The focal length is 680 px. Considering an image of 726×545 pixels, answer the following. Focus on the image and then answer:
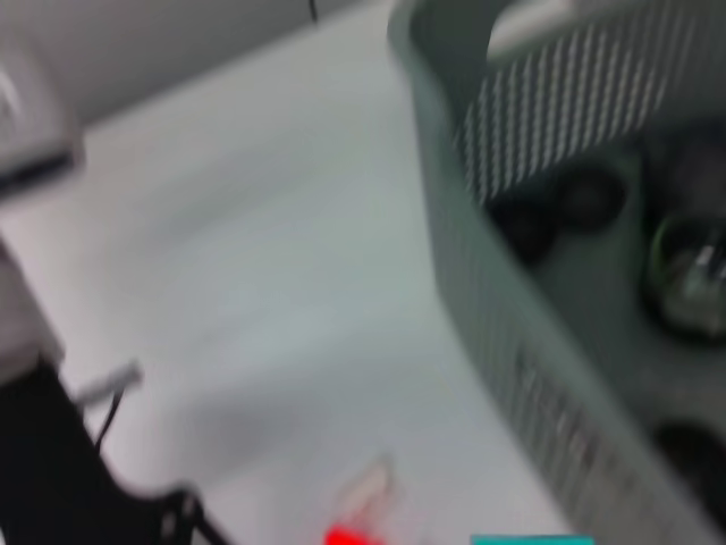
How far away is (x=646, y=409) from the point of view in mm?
391

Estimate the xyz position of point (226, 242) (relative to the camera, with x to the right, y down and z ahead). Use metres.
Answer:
(-0.106, -0.026, 0.506)

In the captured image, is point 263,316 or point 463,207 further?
point 263,316

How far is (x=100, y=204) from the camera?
1.778 feet

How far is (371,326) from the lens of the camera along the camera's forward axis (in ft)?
1.483

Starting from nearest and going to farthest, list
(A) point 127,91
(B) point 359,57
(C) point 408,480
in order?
1. (C) point 408,480
2. (B) point 359,57
3. (A) point 127,91

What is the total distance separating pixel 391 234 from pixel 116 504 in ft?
0.919

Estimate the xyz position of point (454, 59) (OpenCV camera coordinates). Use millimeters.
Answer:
(46, -119, 379)

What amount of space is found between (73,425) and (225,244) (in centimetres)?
24.6

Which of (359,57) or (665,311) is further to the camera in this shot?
(359,57)

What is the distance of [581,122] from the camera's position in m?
0.471

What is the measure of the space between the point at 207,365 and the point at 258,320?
4.4 cm

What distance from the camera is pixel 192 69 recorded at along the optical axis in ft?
2.376

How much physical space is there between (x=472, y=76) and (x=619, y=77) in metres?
0.119

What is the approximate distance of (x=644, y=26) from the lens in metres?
0.429

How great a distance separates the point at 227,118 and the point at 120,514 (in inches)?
15.24

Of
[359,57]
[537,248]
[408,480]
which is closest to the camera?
[408,480]

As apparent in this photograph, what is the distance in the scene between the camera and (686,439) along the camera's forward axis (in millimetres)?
378

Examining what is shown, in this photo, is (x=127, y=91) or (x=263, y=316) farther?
(x=127, y=91)

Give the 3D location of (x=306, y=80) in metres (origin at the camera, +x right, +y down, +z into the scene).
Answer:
(-0.054, -0.167, 0.586)

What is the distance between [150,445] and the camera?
0.429 metres

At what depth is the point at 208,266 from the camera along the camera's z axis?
497 mm

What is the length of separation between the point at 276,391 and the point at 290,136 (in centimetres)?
22.0
